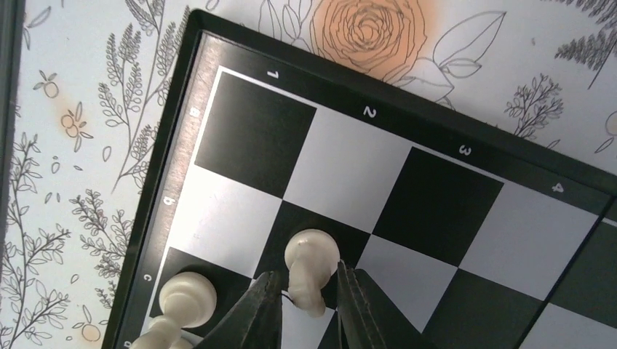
What's the 3D distance the cream pawn at (311, 254) to the board at (169, 145)?
A. 58 millimetres
B. 101 millimetres
A
Give me the range from the camera to the surface at (295, 102).
A. 46 millimetres
B. 203 millimetres
C. 96 millimetres
C
Need depth of the cream pawn at (311, 254) from the camera.
A. 194 millimetres
B. 98 millimetres
B
How far does the camera sit from the board at (169, 145)?
A. 102 millimetres
B. 194 millimetres
A
The surface at (6, 124) or the surface at (340, 131), which one's closer?
A. the surface at (6, 124)
B. the surface at (340, 131)
B
need distance the surface at (6, 124) to the surface at (215, 319)
A. 188 millimetres
B. 112 millimetres
C. 314 millimetres
B
Camera distance of the surface at (426, 210)?
A. 367 millimetres
B. 101 millimetres
C. 699 millimetres
D. 192 millimetres
B
How far away does the surface at (428, 41) sit from the point where this was shot?
A. 104 millimetres
B. 52 millimetres
A
